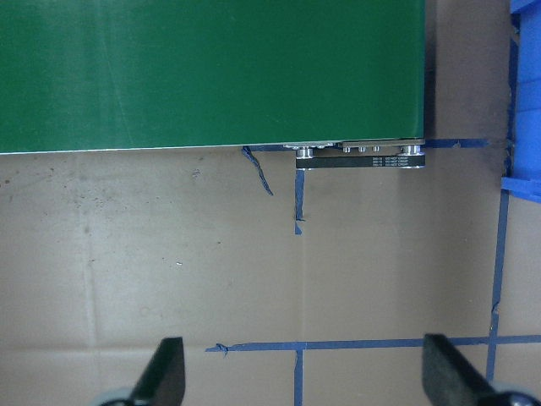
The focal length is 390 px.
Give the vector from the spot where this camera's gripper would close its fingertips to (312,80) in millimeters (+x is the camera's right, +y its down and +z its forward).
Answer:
(25, -171, 204)

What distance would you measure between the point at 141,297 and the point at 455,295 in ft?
1.225

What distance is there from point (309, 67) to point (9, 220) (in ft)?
1.229

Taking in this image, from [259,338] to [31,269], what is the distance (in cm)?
28.0

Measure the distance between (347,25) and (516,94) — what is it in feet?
0.724

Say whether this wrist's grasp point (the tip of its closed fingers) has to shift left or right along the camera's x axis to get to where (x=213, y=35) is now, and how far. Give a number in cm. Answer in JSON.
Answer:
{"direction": "left", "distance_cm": 6.5}

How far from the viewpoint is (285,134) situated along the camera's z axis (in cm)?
37.0

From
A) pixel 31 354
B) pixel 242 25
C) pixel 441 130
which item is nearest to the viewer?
pixel 242 25

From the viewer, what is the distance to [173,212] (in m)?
0.450

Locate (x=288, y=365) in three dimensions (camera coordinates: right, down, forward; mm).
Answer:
(20, 199, 480)

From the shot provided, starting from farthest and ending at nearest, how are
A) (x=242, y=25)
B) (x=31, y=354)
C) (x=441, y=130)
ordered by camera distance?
(x=31, y=354) > (x=441, y=130) > (x=242, y=25)

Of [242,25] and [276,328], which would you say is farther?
[276,328]

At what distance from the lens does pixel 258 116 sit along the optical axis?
0.367 metres

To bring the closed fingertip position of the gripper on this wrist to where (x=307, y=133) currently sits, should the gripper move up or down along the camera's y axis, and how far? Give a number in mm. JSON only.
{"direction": "up", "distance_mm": 123}

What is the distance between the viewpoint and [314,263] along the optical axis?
1.516 feet

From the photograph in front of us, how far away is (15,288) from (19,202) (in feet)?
0.336

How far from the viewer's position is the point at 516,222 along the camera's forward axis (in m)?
0.459

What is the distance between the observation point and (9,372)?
18.70 inches

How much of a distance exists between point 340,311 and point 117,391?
0.290 m

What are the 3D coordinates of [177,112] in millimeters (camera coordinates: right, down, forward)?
(-88, -85, 366)

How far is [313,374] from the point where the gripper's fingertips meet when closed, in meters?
0.358

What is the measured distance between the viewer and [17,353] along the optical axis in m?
0.472

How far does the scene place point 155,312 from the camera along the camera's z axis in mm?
467

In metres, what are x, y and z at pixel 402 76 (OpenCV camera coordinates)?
(0.121, -0.118, 0.365)

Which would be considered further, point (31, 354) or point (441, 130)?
point (31, 354)

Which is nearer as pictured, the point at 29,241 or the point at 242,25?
the point at 242,25

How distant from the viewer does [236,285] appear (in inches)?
18.28
